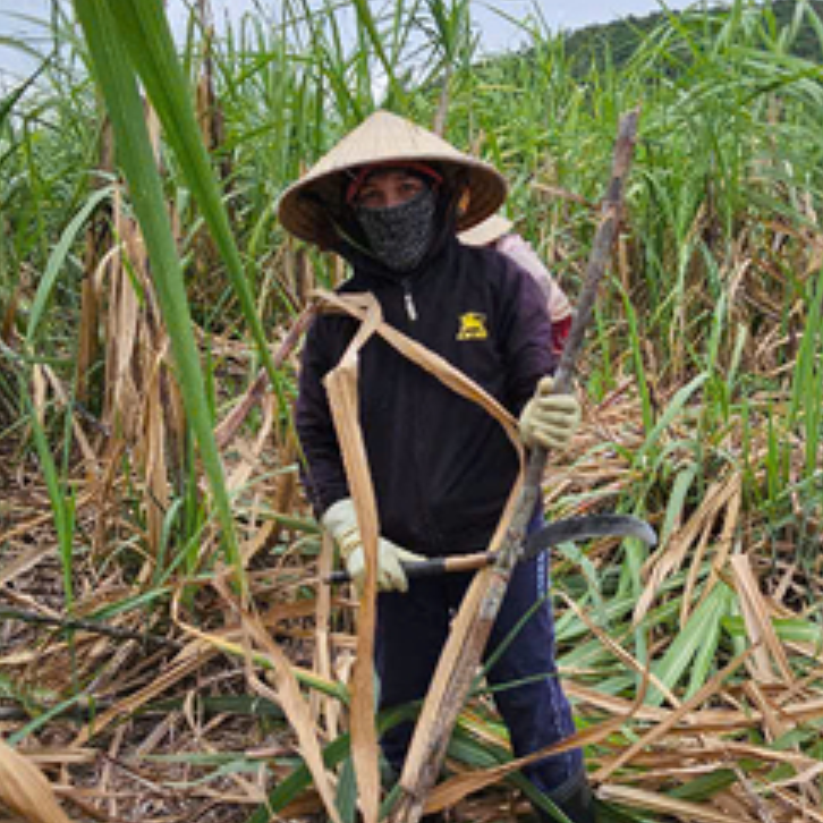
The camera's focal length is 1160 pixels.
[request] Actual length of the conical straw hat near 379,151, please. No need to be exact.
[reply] About 0.5 meters.
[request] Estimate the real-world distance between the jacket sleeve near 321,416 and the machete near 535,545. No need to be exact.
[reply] About 1.0 meters.
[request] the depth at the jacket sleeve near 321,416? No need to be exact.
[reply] About 2.6 meters.
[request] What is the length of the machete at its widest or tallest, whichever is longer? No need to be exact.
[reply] About 0.5 meters.
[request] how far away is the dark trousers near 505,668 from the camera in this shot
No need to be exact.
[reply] About 2.5 meters.
